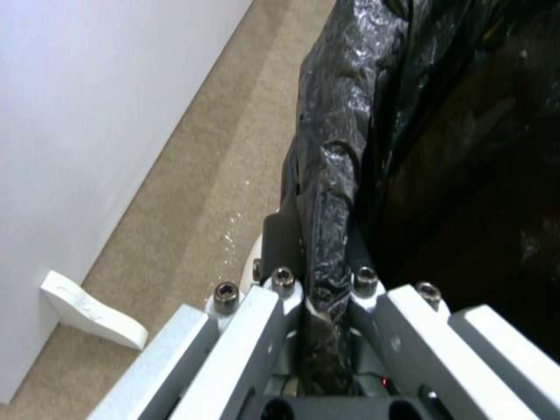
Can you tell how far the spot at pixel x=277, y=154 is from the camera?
Approximately 778 mm
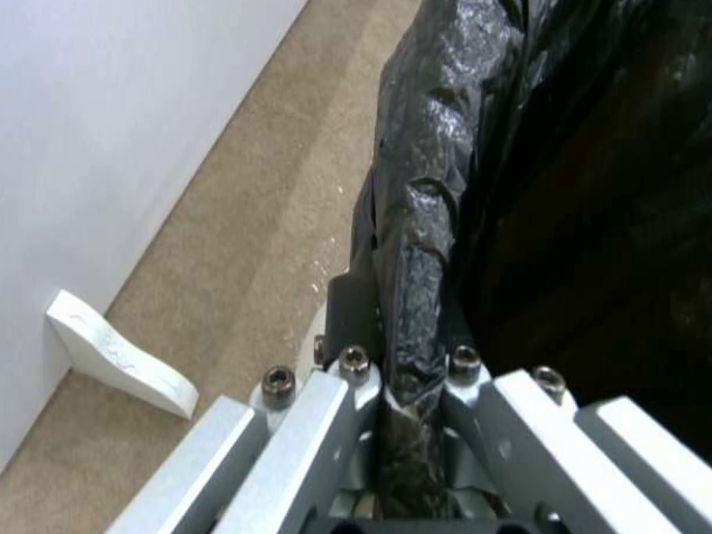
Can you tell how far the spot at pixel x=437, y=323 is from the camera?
Approximately 99 mm
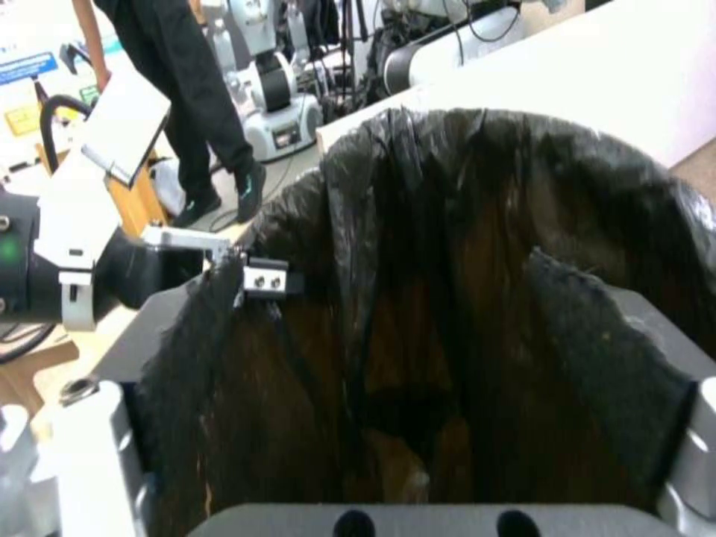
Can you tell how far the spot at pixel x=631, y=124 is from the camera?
Approximately 936 mm
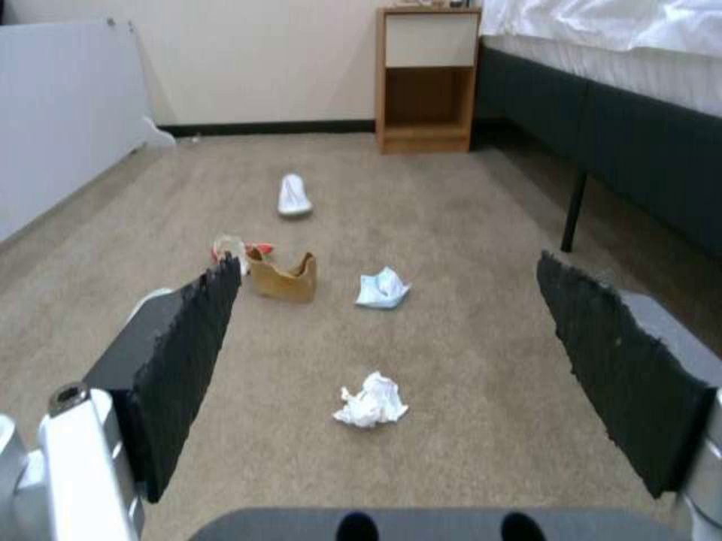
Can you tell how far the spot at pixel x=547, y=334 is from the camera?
Approximately 759 mm
